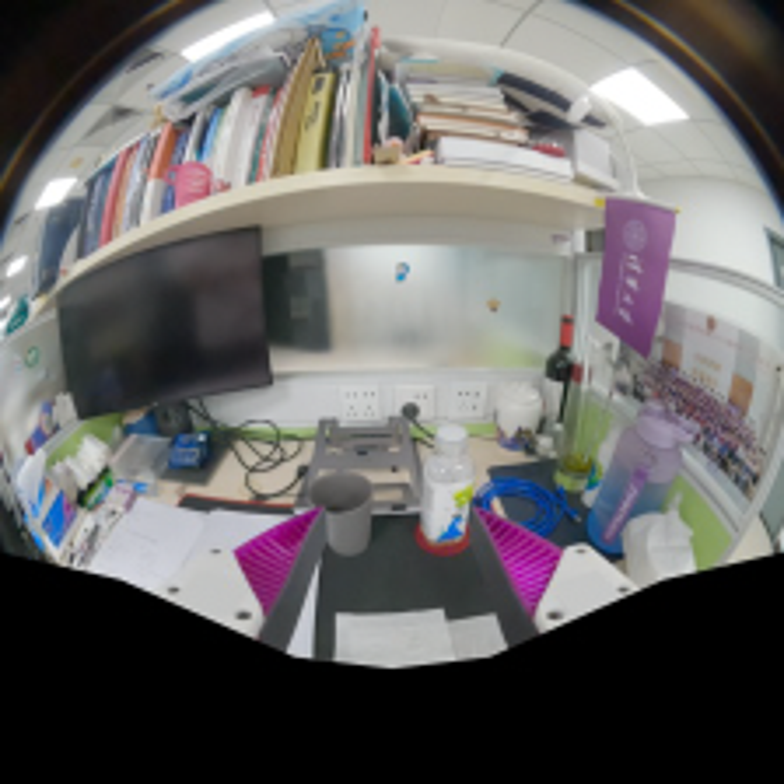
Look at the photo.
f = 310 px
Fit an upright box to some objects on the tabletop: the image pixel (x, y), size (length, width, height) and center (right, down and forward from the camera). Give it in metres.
- gray cup: [348, 498]; [0.083, 0.078, 0.105]; [-0.060, 0.174, 0.392] m

